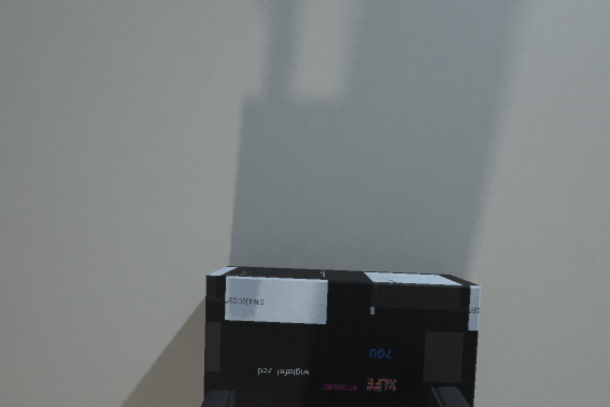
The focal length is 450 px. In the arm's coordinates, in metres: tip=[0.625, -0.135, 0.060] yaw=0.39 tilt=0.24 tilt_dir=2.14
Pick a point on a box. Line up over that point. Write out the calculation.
Box: at (339, 344)
Where the gripper would land: (331, 386)
Gap right in the image ≈ 0.004 m
Gap up in the image ≈ 0.017 m
Image right, in the arm's axes = (cos(yaw), sin(yaw)) = (cos(0.39), sin(0.39)) = (0.925, 0.380)
Image up, in the arm's axes = (-sin(yaw), cos(yaw)) = (-0.380, 0.925)
Move = gap right × image right + gap up × image up = 0.004 × (0.925, 0.380) + 0.017 × (-0.380, 0.925) = (-0.003, 0.017) m
Goal = tip + move = (0.625, -0.135) + (-0.003, 0.017) = (0.622, -0.118) m
Distance to move = √((-0.003)² + 0.017²) = 0.017 m
Already lined up (within 0.02 m)? 0.017 < 0.02, so yes
